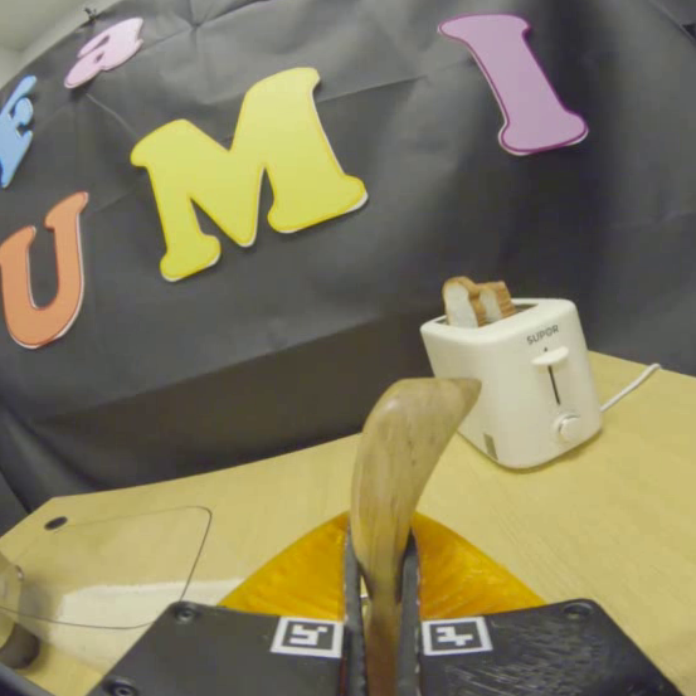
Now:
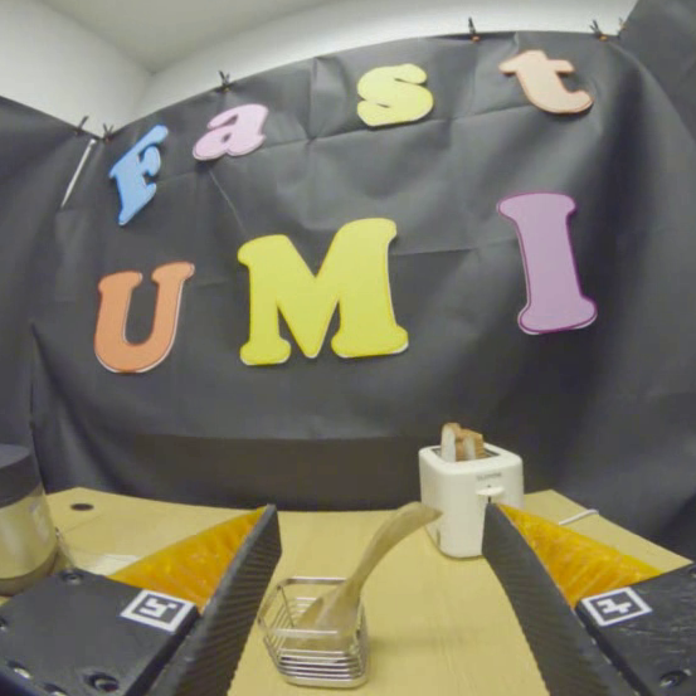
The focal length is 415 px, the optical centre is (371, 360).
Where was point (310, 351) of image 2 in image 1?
[244, 239]
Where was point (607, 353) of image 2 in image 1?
[607, 174]
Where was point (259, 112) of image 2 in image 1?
[133, 24]
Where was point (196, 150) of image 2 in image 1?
[68, 80]
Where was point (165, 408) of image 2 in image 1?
[97, 370]
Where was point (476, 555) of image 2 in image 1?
[551, 458]
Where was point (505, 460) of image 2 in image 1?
[550, 309]
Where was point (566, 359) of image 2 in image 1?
[561, 189]
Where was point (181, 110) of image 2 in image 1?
[49, 56]
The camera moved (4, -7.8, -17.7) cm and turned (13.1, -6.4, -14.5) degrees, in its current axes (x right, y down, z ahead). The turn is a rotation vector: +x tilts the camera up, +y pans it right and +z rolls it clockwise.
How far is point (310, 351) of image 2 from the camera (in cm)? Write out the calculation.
Match in image 1: (244, 239)
Lens distortion: too large to triangulate
Depth by eye ≈ 78.4 cm
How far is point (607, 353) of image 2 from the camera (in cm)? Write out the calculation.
Match in image 1: (607, 174)
Lens distortion: too large to triangulate
Depth by eye ≈ 66.8 cm
